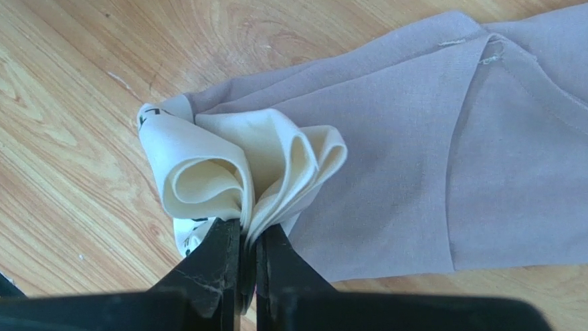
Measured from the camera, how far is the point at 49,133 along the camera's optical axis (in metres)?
0.188

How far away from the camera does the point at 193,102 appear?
16.0 cm

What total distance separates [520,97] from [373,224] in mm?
66

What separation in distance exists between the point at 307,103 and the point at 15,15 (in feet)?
0.451

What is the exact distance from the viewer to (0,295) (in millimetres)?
205

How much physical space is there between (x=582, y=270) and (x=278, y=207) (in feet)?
0.414

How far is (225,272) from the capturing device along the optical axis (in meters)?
0.090

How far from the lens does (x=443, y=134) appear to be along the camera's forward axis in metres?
0.158

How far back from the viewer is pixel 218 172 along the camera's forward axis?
128 mm

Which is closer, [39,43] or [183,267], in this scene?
[183,267]

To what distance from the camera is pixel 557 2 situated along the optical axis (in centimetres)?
15.7

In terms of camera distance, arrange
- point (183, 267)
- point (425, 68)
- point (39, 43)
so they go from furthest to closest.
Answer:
point (39, 43) > point (425, 68) > point (183, 267)

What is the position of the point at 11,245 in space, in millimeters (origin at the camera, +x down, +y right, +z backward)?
(39, -139, -198)

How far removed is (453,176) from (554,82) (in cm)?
4.4

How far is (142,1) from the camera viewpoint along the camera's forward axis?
17.4 centimetres

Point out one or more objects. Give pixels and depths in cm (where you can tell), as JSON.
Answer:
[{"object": "underwear", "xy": [455, 135], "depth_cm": 15.8}, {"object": "cream edge band", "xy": [234, 166]}]

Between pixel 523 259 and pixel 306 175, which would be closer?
pixel 306 175

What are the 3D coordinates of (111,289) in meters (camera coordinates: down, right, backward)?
(0.059, -0.086, -0.195)
